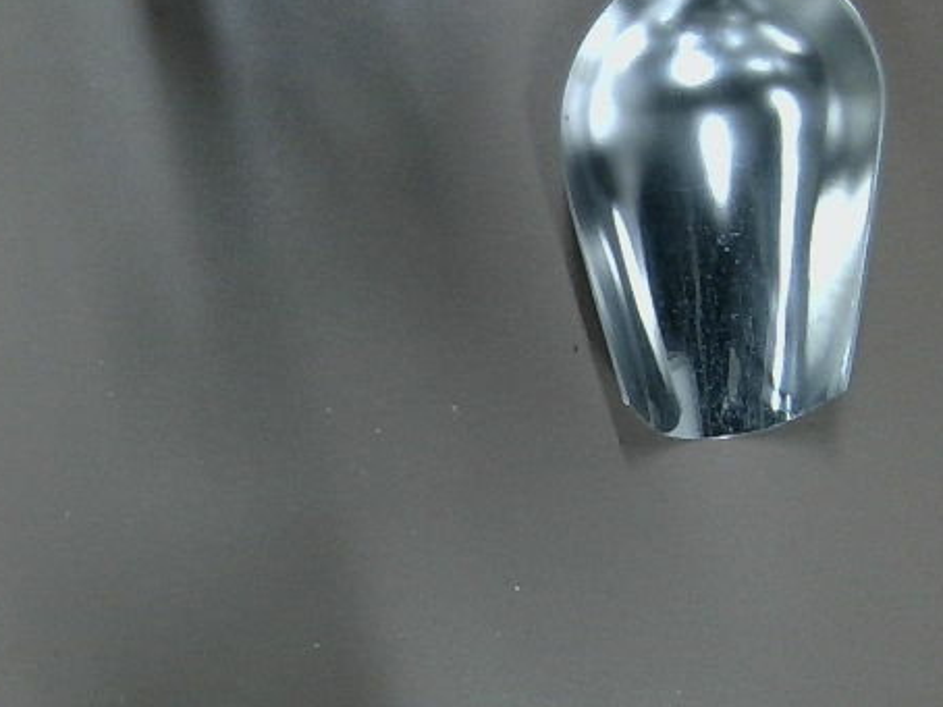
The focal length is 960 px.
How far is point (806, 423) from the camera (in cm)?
31.5
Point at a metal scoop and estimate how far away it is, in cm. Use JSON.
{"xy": [725, 98], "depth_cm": 29.1}
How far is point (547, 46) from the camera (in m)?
0.333
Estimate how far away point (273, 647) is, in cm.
32.6
